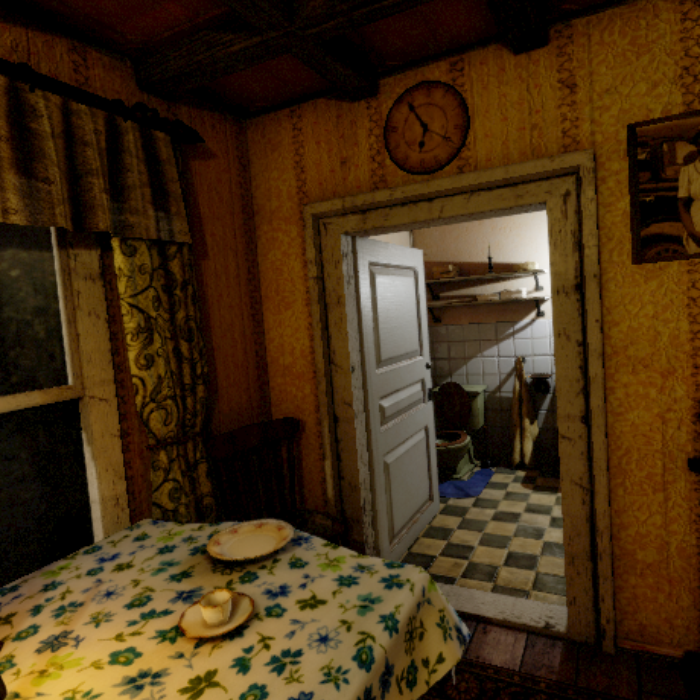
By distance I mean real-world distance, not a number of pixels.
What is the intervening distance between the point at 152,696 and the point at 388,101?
2582 millimetres

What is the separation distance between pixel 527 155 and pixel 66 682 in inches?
97.4

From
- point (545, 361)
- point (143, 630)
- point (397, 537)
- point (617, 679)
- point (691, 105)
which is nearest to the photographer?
point (143, 630)

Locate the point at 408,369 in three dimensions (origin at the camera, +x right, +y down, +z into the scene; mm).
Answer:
(424, 131, 3467)

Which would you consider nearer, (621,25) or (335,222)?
(621,25)

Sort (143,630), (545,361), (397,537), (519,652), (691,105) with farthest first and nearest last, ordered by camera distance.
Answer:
(545,361), (397,537), (519,652), (691,105), (143,630)

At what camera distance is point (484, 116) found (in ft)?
7.53

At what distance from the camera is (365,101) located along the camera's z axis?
2.58 meters

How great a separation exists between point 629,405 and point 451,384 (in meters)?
2.82

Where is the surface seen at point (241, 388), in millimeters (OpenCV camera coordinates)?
(-629, 222, 2883)

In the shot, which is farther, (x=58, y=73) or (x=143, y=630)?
(x=58, y=73)

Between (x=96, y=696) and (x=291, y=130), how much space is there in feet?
8.76

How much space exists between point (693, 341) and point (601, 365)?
37 centimetres

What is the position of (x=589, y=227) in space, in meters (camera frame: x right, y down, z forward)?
(1.06, -0.54, 2.08)

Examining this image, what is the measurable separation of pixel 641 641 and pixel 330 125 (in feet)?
9.91

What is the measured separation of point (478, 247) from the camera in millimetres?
4979

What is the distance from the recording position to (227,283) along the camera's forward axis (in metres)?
2.81

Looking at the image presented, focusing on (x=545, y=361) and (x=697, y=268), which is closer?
(x=697, y=268)

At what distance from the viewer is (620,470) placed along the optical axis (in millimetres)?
2176

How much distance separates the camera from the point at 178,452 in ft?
7.59

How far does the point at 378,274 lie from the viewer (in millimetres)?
3075

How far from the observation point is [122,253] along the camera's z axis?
2.07 m

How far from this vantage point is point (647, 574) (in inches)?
85.3
